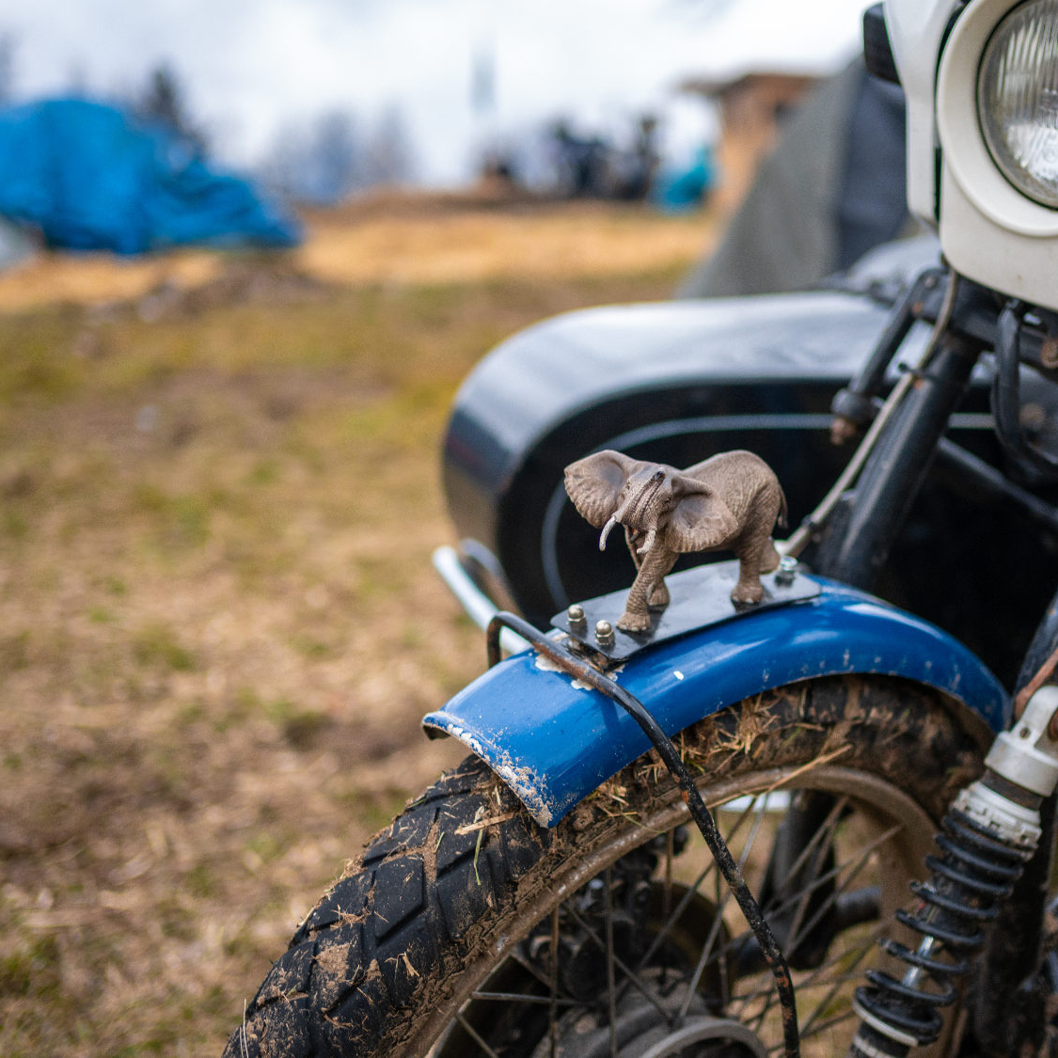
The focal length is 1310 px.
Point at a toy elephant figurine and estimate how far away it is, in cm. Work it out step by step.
Pixel: (680, 518)
Endpoints: (569, 499), (781, 524)
Size in pixels = sqrt((781 - 569)**2 + (524 - 499)**2) = 213 px
Physical size ~ 12.7 cm
Distance from the camera = focal length * physical size / size in pixels = 1310 * 12.7 / 213 = 78.1 cm
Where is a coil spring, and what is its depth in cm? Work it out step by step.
Pixel: (941, 934)
Endpoints: (876, 1056), (990, 832)
Size in pixels = sqrt((990 - 876)**2 + (1056 - 832)**2) = 251 px
Physical size ~ 15.3 cm
Distance from the camera = focal length * physical size / size in pixels = 1310 * 15.3 / 251 = 79.9 cm
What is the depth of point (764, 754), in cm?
80.9
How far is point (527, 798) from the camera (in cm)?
71.7
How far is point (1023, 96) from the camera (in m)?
0.850
